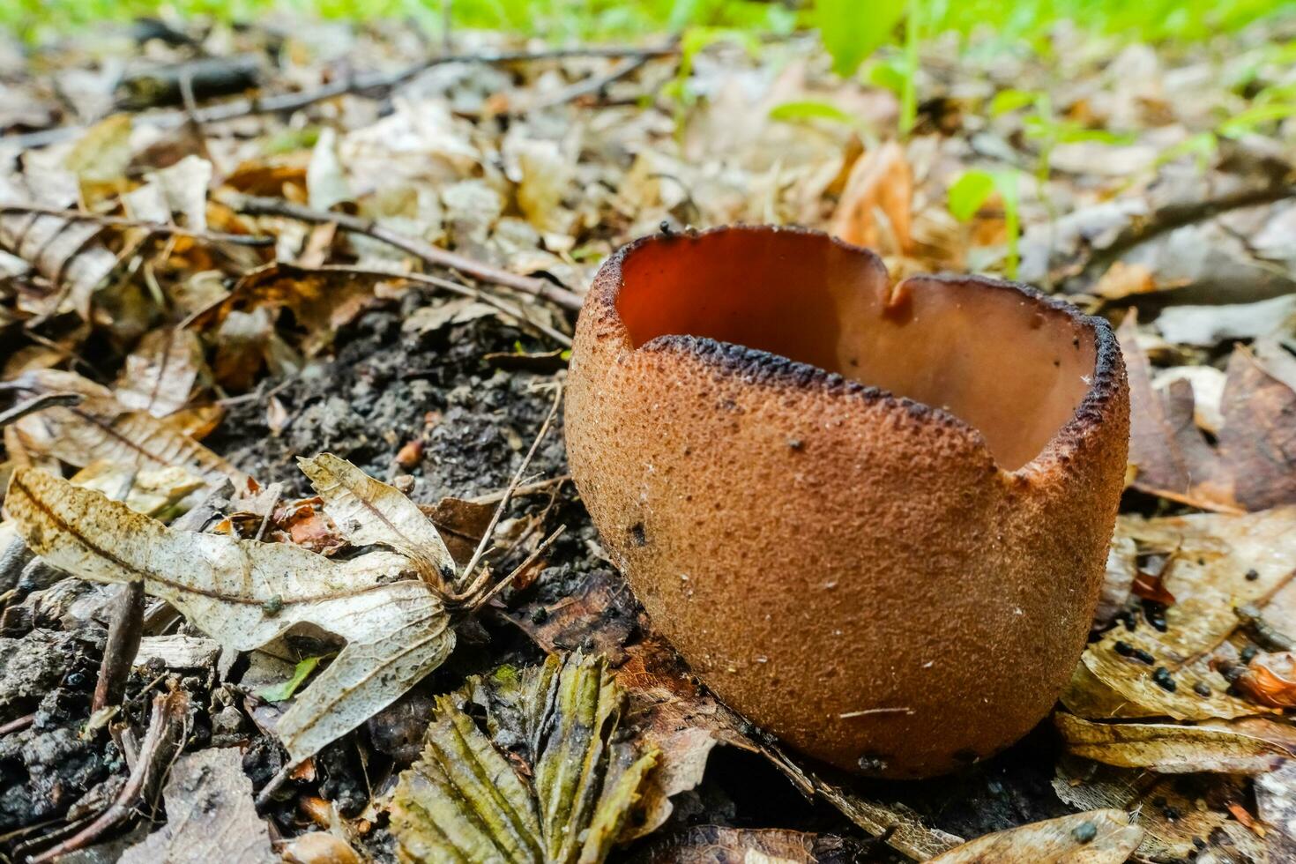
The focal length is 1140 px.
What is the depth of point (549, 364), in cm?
23.8
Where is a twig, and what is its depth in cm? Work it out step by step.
Pixel: (341, 87)
Edges: (4, 138), (673, 46)
Apparent size = √((673 - 4)² + (138 - 46)²) = 675 px
Real size ≈ 22.0 cm
Depth = focal length · real size / apparent size = 1140 · 22.0 / 675 = 37.2 cm
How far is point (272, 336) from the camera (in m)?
0.25
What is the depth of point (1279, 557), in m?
0.21
